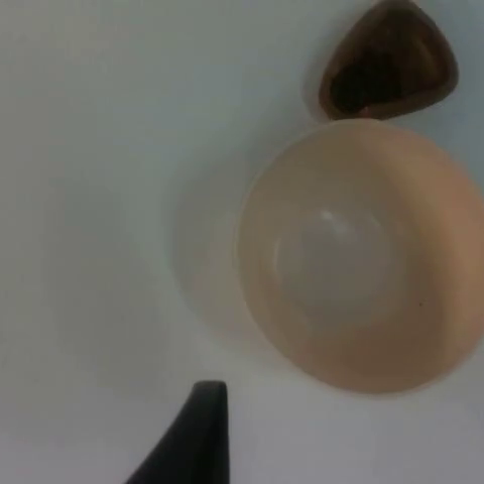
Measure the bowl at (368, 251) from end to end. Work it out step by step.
Real size ≈ 16.1 cm
Edges: (277, 157), (460, 360)
Size in pixels = √((460 - 277)² + (360 - 157)²) = 273 px
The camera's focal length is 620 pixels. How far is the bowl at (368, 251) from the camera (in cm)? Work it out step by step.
Depth = focal length · real size / size in pixels = 620 · 16.1 / 273 = 36.6 cm
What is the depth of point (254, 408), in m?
0.363
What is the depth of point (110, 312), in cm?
35.8
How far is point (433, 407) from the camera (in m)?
0.384
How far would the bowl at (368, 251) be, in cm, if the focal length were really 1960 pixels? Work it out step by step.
Depth = focal length · real size / size in pixels = 1960 · 16.1 / 273 = 115.6 cm
